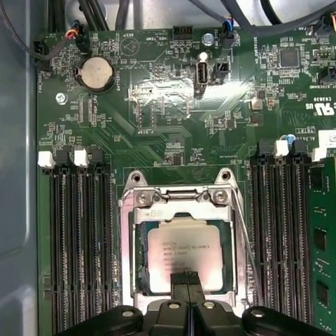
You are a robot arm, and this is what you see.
Please tell me the depth of the green memory stick at x=322, y=239 as seen from the camera. Measure in centimetres. Just the number. Answer: 15.0
What is the distance between the camera and the cpu at x=185, y=245 in centimetres? Just the number. Answer: 16.3
Can you tell how far the round coin battery at x=95, y=72 is from the camera in centimetres? Just the number. Answer: 17.2
What's the straight distance from the round coin battery at x=95, y=72 over to the green memory stick at x=322, y=239 in centimetres? Just the number. Answer: 16.4
what is distance of the surface at x=29, y=155 to the camera
Measure in centimetres. Just the number. Answer: 16.8
Please determine how far apart the surface at x=171, y=226 and the cpu at x=185, y=245 are. Measure in centimetres. Just the number. Answer: 1.4
The surface at x=131, y=110 from the surface at x=260, y=204, distance in centimetres? Just the number. Answer: 9.9
